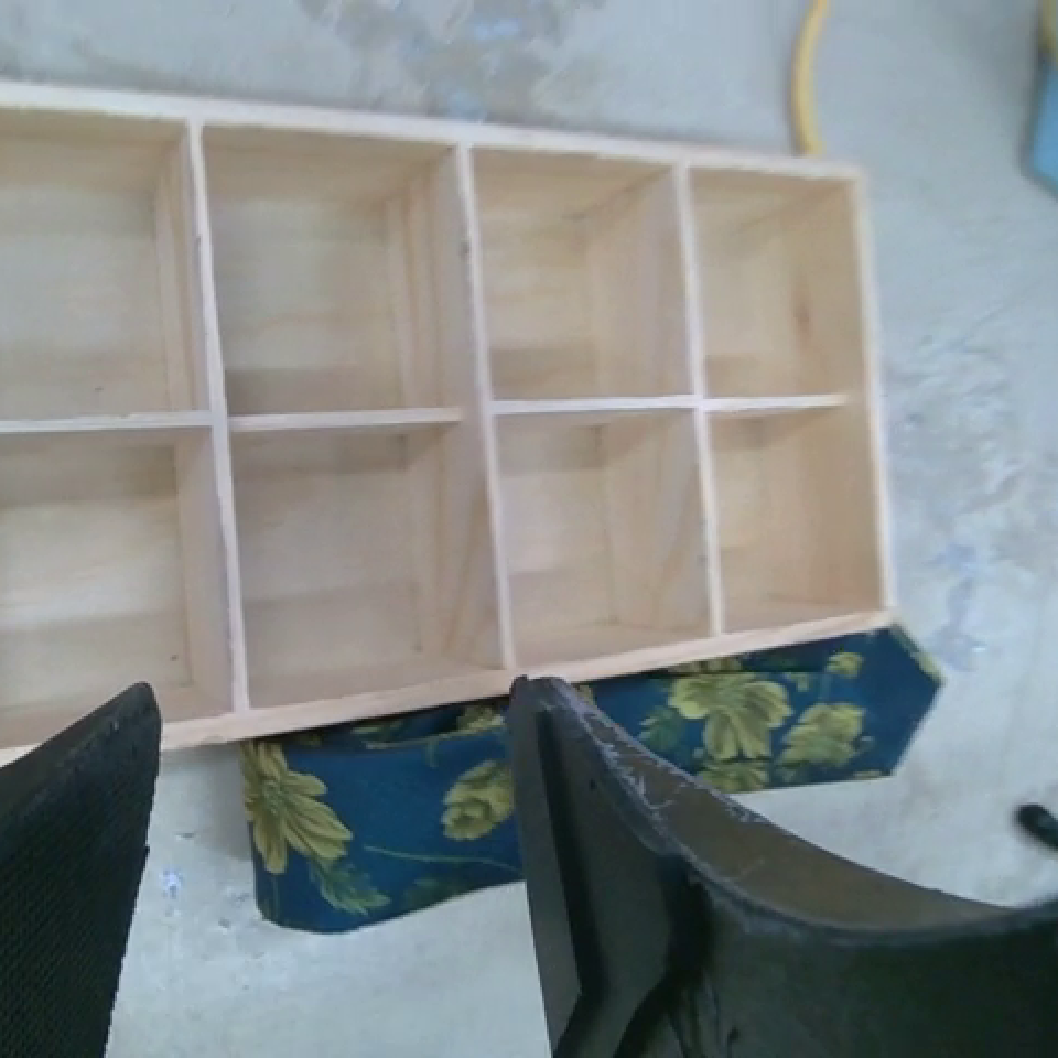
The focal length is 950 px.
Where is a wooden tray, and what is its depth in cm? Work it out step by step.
Position in the image: (298, 424)
Endpoints: (342, 114), (399, 711)
Span in the image = sqrt((399 - 342)**2 + (711 - 114)**2) = 600 px
Physical span ~ 16.1 cm
Distance = focal length * physical span / span in the image = 950 * 16.1 / 600 = 25.5 cm
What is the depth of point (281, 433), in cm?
27.9
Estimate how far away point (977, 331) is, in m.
0.421
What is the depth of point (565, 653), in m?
0.296
